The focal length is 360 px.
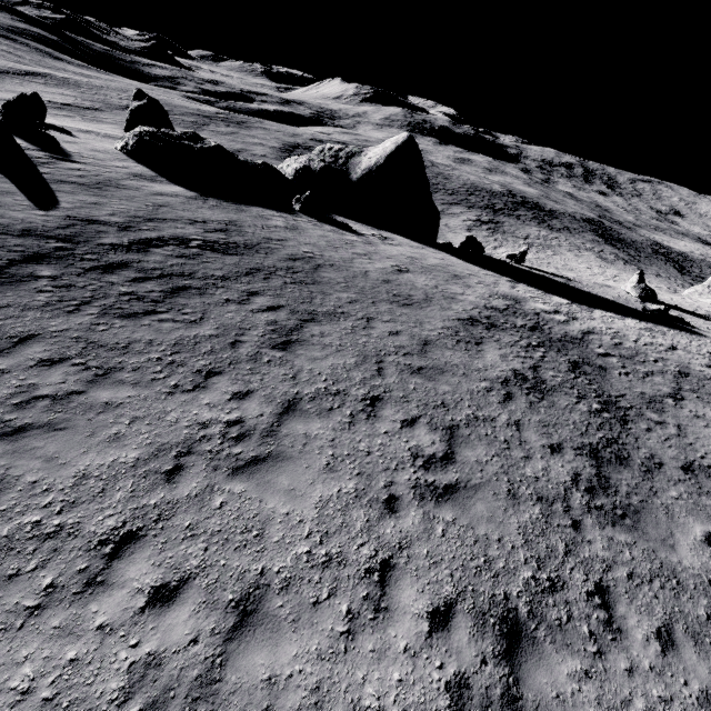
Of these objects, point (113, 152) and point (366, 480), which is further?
point (113, 152)

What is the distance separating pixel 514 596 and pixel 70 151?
2630cm

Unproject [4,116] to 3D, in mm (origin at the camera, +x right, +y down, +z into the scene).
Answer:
(-18563, -12680, 18828)

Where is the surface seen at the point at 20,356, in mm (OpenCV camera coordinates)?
(-7273, 12, 7719)

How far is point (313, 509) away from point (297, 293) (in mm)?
8104

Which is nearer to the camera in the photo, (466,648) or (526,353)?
(466,648)

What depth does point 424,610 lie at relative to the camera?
561 cm

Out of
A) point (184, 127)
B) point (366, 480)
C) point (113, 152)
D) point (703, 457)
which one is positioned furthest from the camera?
point (184, 127)

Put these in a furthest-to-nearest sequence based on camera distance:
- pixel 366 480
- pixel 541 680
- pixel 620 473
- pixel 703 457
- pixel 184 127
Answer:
pixel 184 127 > pixel 703 457 > pixel 620 473 > pixel 366 480 > pixel 541 680

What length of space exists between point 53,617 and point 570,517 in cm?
914

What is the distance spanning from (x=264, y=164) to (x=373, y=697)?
27910 mm

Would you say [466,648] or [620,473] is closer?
[466,648]

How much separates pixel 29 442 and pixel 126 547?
2827 mm

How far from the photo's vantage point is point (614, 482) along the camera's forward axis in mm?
8945

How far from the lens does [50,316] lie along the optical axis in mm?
8883

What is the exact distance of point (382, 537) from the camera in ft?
21.0

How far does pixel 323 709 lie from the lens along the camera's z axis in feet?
14.6

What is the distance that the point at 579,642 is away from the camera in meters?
5.75

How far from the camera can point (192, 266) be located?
12477 millimetres

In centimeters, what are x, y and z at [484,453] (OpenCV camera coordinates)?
(317, 240, 870)

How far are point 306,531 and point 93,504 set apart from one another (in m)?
3.45

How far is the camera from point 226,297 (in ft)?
37.6

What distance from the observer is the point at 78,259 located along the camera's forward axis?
36.3 feet
